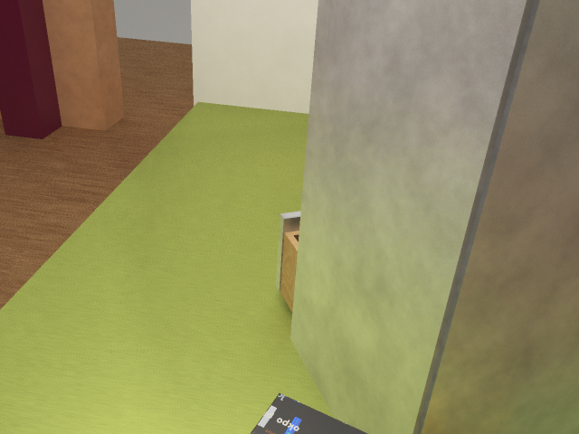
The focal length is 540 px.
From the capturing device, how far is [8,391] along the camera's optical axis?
53.3cm

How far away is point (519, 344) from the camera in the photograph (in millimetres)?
380

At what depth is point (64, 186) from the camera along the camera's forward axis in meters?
2.376

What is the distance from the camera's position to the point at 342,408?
1.663 ft

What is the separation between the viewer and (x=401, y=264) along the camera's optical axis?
37.5cm

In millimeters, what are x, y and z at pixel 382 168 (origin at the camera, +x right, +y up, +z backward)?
(66, 34, -382)

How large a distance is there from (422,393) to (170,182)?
672 mm

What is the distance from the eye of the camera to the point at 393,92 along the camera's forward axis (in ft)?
1.165

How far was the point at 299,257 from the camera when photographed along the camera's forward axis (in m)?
0.558

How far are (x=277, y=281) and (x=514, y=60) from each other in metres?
0.466

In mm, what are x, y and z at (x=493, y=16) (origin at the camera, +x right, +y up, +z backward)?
(100, 98, -265)

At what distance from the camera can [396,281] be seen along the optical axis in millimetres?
384

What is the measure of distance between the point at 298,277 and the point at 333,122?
191 millimetres

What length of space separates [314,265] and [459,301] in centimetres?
21.0

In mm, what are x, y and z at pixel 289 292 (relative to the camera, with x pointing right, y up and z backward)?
(0, -91, -650)

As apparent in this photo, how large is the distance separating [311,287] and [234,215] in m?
0.345

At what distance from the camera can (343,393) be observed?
19.70 inches
